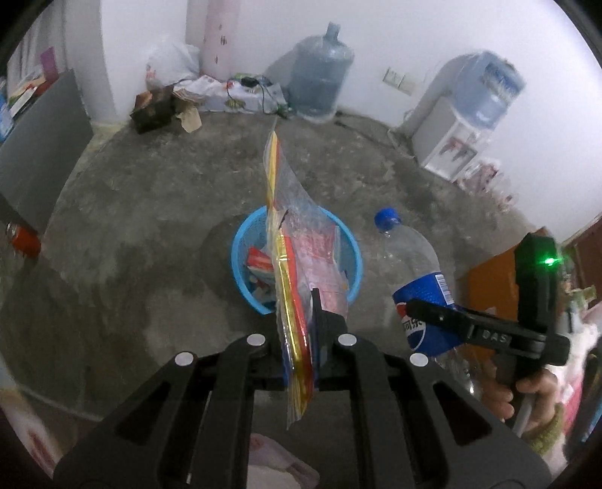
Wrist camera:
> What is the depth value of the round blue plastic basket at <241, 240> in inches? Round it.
That's 17 inches.
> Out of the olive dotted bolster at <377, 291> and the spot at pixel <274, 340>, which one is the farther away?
This photo doesn't show any olive dotted bolster.
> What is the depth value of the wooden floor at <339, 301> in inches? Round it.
This image doesn't seem to have a wooden floor in it.
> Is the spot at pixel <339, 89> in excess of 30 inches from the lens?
yes
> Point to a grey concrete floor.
<150, 226>
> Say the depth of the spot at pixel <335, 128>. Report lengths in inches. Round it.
The camera is 40 inches from the spot at pixel <335, 128>.
